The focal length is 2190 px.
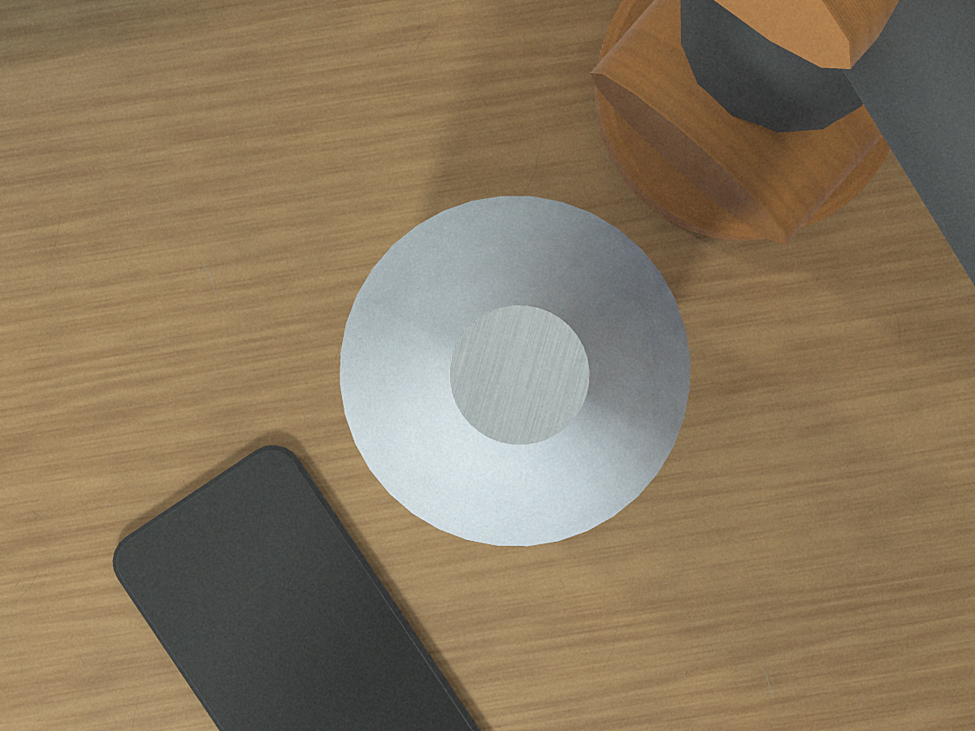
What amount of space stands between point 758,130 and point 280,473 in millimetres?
231

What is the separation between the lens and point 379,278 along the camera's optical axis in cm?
54.1

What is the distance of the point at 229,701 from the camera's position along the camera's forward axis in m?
0.773

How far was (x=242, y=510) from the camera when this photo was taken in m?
0.772

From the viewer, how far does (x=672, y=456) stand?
780 mm

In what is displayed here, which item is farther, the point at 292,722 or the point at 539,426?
the point at 292,722

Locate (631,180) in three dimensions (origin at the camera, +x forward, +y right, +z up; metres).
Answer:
(0.752, 0.050, 0.064)

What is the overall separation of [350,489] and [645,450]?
0.858ft

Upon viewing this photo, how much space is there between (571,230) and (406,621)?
0.904 feet

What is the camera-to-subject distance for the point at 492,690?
781 millimetres

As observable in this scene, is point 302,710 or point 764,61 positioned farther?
point 302,710

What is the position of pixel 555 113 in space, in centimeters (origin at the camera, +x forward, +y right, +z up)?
(77.9, 2.4, 9.0)

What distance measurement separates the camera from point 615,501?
542 mm

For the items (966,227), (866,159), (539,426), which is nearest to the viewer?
(966,227)

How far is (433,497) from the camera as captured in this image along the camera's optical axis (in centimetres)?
53.4

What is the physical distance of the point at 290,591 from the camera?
773mm

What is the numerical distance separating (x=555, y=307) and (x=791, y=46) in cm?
9.4

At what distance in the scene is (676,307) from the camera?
54.7cm

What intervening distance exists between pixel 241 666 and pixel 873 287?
262mm

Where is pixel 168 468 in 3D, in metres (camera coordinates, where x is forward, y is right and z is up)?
(0.780, -0.114, -0.037)

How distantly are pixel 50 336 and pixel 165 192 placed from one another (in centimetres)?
6.6

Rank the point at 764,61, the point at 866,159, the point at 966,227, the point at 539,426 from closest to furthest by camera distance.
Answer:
the point at 966,227
the point at 539,426
the point at 764,61
the point at 866,159

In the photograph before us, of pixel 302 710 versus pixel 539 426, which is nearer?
pixel 539 426
